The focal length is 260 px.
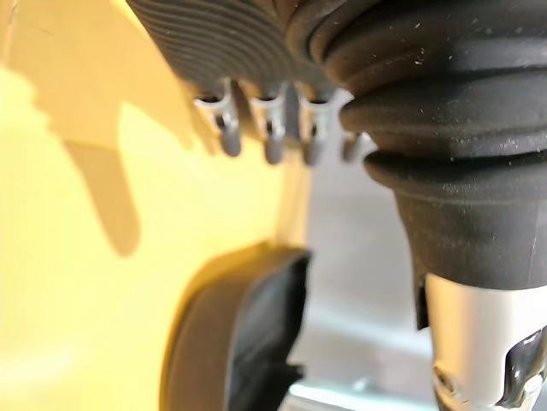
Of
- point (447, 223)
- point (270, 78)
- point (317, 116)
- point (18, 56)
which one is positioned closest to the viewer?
point (447, 223)

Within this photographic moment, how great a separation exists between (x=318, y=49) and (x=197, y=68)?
0.047m

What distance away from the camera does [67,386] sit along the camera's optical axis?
94 mm

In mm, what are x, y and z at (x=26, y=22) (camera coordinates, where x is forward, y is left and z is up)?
(70, 71, 53)

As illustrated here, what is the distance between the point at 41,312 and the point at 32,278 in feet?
0.039

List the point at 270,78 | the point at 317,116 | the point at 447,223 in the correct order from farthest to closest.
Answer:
the point at 317,116, the point at 270,78, the point at 447,223

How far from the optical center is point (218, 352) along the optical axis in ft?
0.479

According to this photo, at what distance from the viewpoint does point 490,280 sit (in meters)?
0.047

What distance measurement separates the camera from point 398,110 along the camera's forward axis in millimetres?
49

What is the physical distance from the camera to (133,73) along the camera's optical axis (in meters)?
0.108

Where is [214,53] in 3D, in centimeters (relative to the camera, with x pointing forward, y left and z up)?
(8.2, 2.1, 5.0)

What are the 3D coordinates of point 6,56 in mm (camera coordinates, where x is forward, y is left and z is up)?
(67, 73, 42)

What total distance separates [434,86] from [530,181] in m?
0.021

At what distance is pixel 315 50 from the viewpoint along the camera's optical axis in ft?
0.204

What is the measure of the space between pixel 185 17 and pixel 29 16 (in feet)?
0.151

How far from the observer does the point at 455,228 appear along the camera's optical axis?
0.048m

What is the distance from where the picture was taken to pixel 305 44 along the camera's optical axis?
6.2 cm

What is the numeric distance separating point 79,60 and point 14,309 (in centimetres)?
8.1

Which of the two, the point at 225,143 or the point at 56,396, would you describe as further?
the point at 225,143

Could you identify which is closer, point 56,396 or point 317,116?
point 56,396

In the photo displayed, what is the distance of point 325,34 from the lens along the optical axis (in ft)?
0.183

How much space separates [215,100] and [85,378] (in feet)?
0.416
